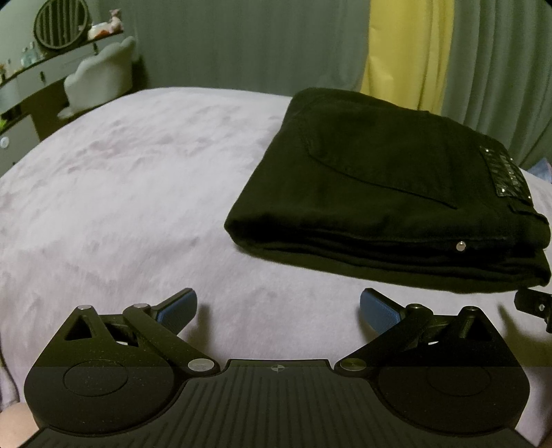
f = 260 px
(1) How much farther than the spot at 467,161 is the spot at 446,63 from the camera?
Solution: About 18.7 inches.
(2) Is it the case that the spot at 208,61 is closer to the camera than the spot at 184,186? (Y/N)
Solution: N.
(3) What's the z-distance of the spot at 145,48 from the camera?
Solution: About 42.8 inches.
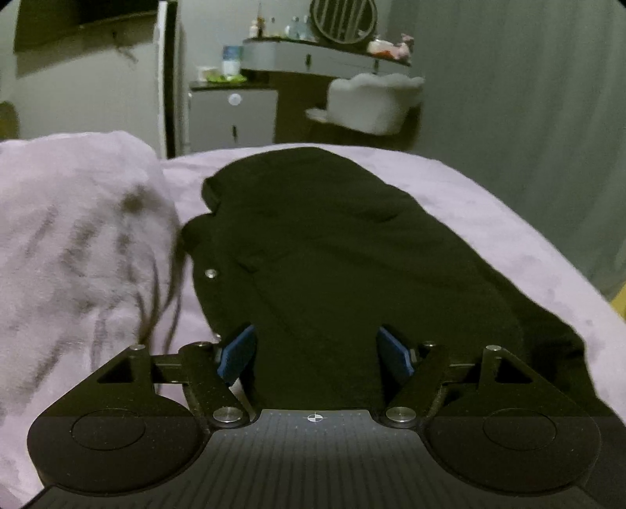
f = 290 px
(4) How much farther than the spot at 315,156 is the spot at 545,210 from the camera?
Solution: About 23.0 inches.
(5) Is it the case that the spot at 240,316 is closer to the camera than the spot at 312,65? (Y/N)
Solution: Y.
(6) What's the z-distance of the spot at 230,121 from the camera?
Solution: About 47.2 inches.
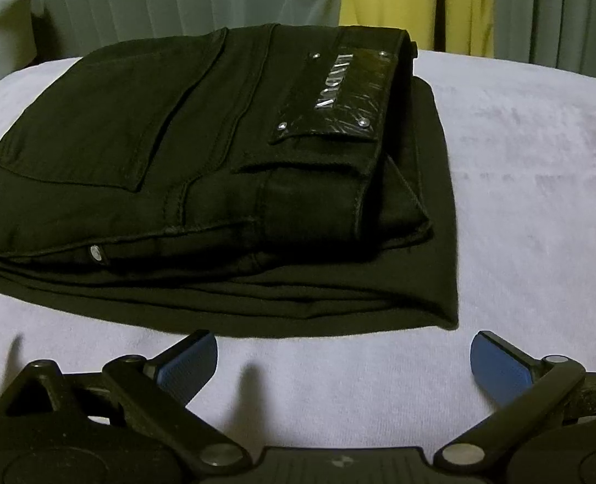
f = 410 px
(7) How much farther than the spot at 327,150 is the spot at 32,124 from the camera?
Solution: About 4.0 inches.
(8) Is it the case that the spot at 250,330 is closer to the camera than the spot at 291,430? (Y/N)
Solution: N.
(9) What's the z-distance of the spot at 246,217 from the camera?
Solution: About 6.8 inches.
